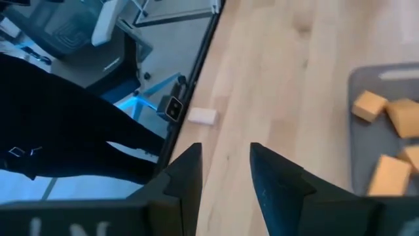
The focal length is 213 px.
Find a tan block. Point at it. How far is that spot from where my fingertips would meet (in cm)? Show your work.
Where the fingertips would meet: at (229, 154), depth ≈ 10.9 cm
Tan block: at (369, 106), depth ≈ 30.5 cm
Ahead = object depth - fingertip depth = 30.5 - 10.9 = 19.6 cm
Right of the fingertips ≈ 22.3 cm
Down from the fingertips ≈ -3.6 cm
Distance = √(ahead² + right² + down²) = √(19.6² + 22.3² + (-3.6)²) = 29.9 cm
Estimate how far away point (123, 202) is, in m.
0.035
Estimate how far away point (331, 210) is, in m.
0.050
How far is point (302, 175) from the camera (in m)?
0.069
